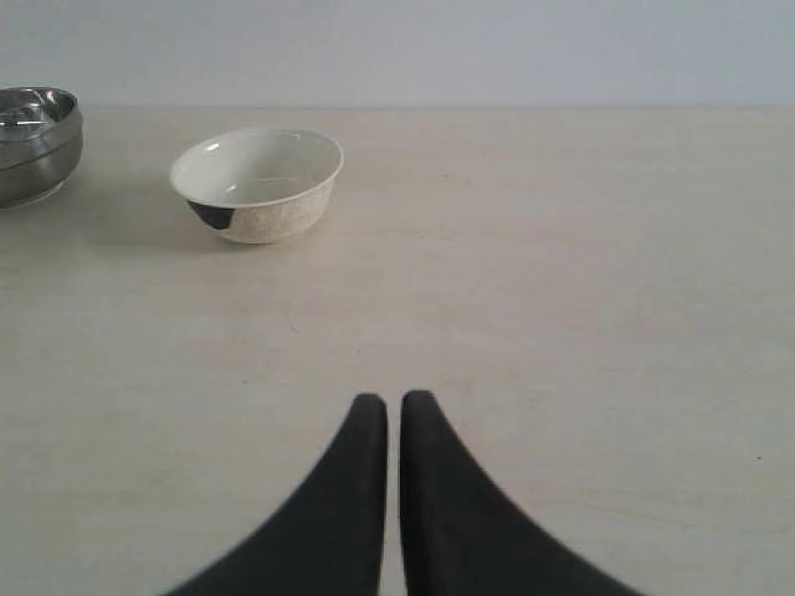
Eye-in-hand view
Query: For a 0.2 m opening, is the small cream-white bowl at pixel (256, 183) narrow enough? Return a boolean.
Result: True
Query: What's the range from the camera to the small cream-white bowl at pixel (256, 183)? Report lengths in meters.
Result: It's roughly 0.503 m from the lens.
